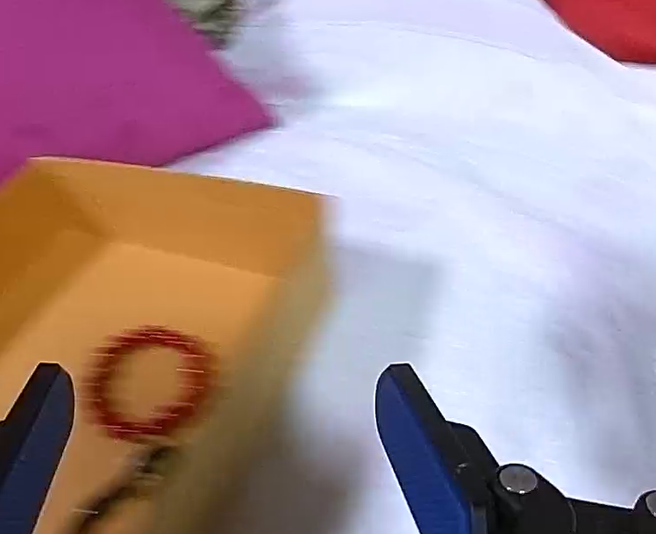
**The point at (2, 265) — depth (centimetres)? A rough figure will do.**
29

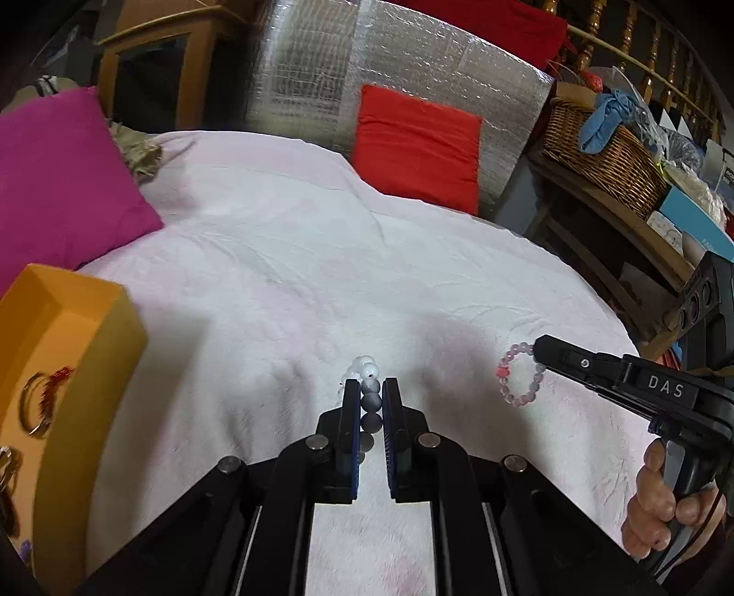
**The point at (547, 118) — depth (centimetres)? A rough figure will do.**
65

